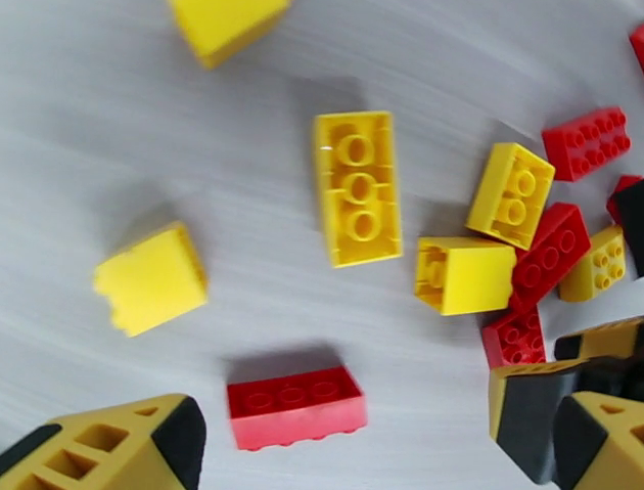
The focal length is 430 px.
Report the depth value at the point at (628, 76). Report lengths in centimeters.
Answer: ~24.1 centimeters
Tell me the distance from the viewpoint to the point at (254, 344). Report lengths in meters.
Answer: ~0.204 meters
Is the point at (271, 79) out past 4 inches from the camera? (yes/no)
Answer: yes
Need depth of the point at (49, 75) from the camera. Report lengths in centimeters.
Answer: ~15.6 centimeters
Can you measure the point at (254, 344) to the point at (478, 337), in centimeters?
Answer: ~12.9 centimeters
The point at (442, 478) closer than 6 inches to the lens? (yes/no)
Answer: no
